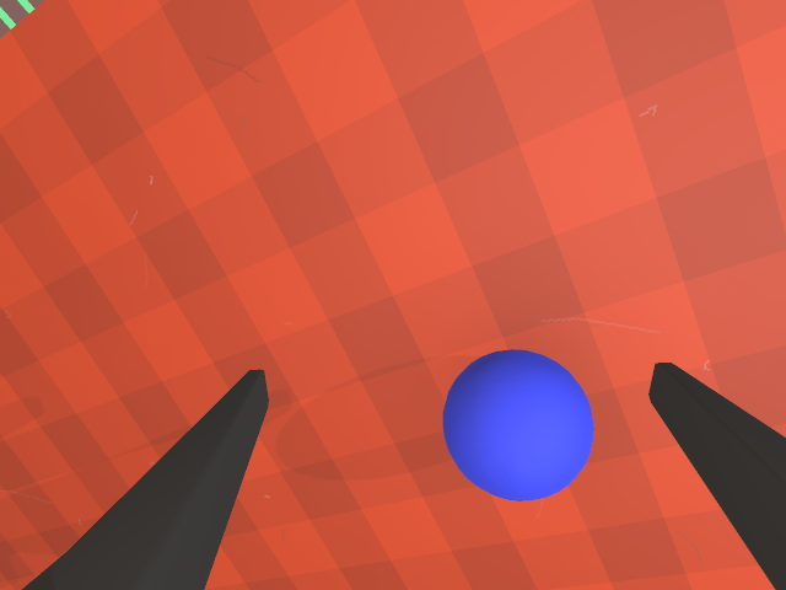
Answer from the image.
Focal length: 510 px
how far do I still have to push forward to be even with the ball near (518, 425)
Looks like 20mm.
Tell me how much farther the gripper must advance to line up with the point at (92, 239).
Still 96mm.
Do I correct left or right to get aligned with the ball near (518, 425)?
Right!
